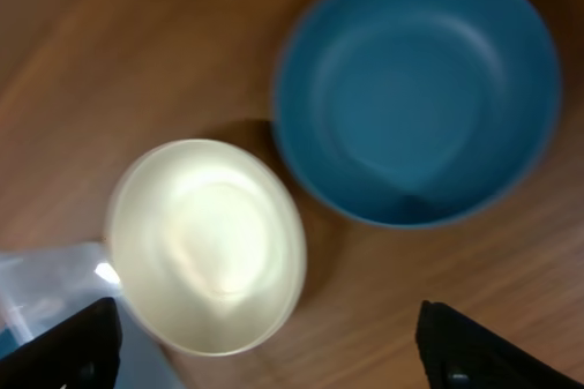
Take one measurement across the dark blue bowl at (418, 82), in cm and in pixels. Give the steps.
Physical size ≈ 21.5 cm
Edge pixels: (275, 100), (560, 100)
Size in the image = 560 - 275 = 285 px
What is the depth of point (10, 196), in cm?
47.9
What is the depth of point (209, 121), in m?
0.39
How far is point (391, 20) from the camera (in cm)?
32.4
